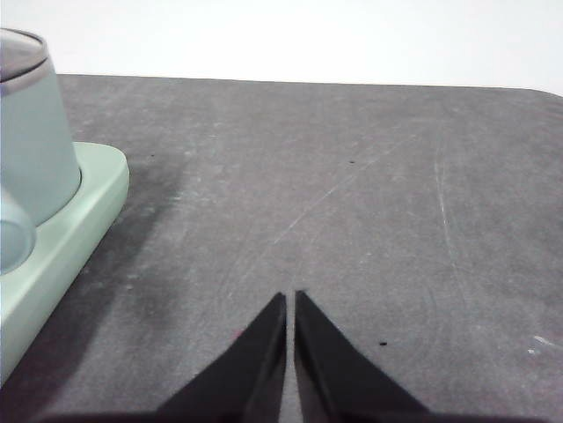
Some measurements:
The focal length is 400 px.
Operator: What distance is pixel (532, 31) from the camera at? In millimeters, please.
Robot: I'd say 635 millimeters.
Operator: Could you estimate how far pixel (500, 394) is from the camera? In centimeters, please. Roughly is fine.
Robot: The camera is 23 centimeters from pixel (500, 394).
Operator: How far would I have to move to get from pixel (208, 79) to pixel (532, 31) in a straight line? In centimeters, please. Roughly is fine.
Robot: Estimated: 54 centimeters.
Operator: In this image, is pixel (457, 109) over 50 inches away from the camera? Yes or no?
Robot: No
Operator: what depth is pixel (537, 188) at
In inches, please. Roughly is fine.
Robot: 17 inches.
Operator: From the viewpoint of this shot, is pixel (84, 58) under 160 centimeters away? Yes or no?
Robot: Yes
